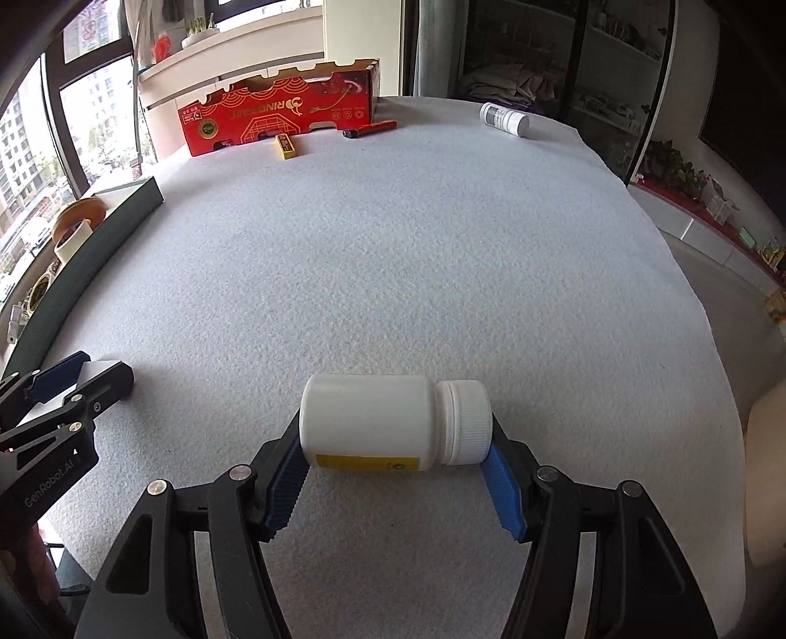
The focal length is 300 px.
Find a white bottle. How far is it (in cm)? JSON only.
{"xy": [358, 422], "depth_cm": 9.0}
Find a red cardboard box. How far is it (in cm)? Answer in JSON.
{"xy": [295, 101], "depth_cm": 29.1}
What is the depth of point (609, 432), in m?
0.119
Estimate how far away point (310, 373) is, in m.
0.137
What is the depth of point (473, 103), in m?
0.446
